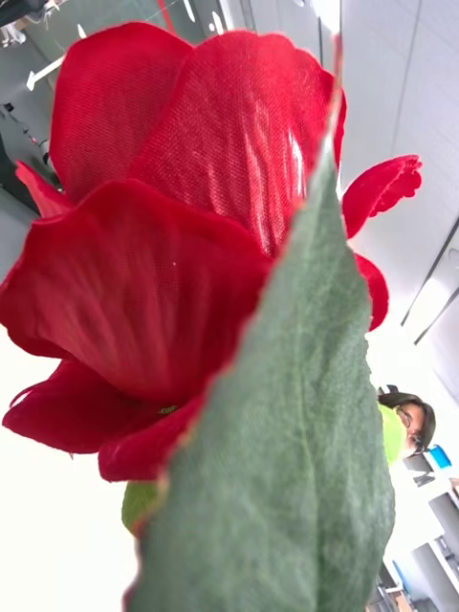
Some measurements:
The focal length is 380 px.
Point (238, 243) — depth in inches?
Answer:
3.8 inches.
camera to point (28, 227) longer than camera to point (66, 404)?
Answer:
Yes.
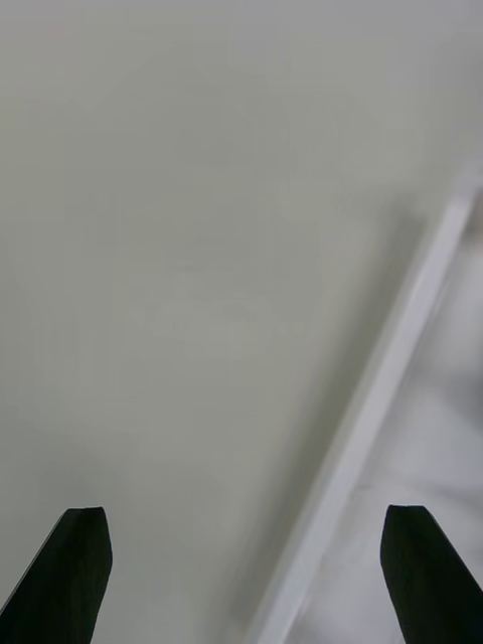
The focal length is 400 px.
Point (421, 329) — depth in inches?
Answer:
9.7 inches.
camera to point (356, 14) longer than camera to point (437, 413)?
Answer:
Yes.
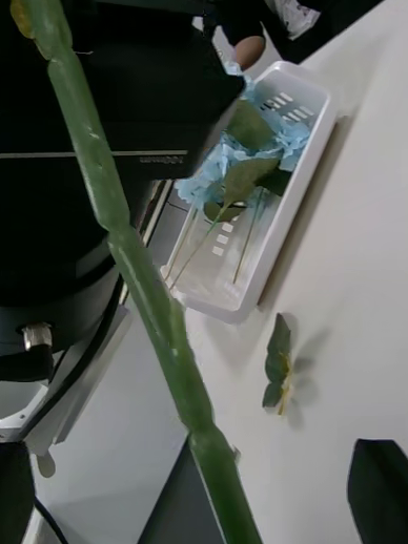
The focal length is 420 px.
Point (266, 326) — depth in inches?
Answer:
22.4 inches.
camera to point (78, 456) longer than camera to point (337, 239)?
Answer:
Yes.
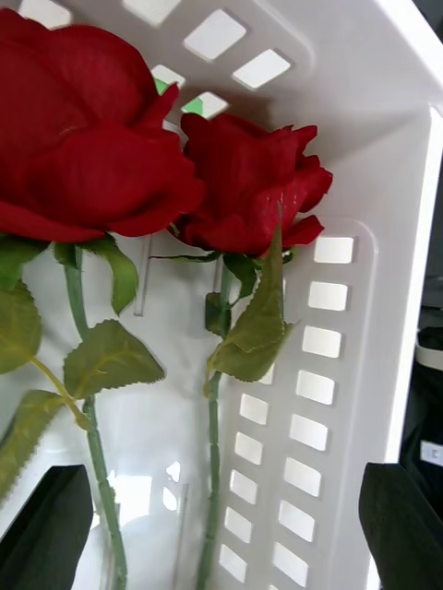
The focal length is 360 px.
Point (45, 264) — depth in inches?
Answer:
6.6 inches.
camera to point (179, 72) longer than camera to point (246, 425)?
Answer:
No.
